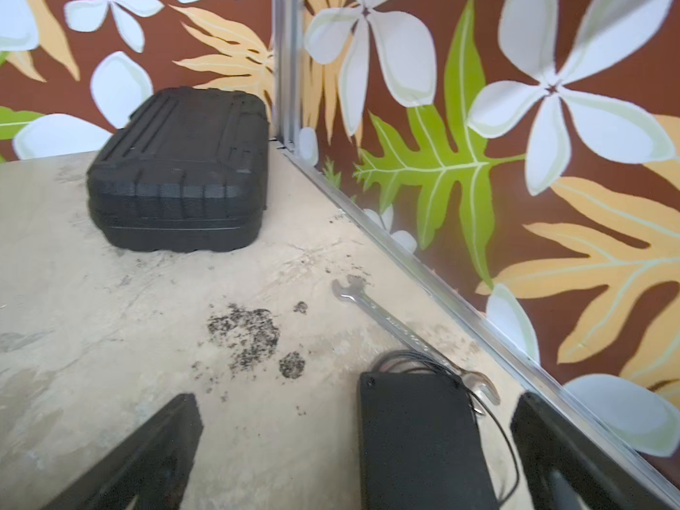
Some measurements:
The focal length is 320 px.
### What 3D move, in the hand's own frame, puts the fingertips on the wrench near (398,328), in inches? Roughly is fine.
1 in to the right, 4 in down and 6 in forward

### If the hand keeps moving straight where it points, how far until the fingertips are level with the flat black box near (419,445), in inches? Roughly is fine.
Roughly 2 in

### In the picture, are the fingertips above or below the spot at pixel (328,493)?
Above

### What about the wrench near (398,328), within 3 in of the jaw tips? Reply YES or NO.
NO

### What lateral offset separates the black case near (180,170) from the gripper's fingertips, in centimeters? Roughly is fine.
15 cm to the left

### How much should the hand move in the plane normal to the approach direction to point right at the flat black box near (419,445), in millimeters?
35 mm to the right and 94 mm down

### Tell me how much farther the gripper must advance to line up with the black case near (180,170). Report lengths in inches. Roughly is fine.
Roughly 8 in

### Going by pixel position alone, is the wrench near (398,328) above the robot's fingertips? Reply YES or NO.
YES

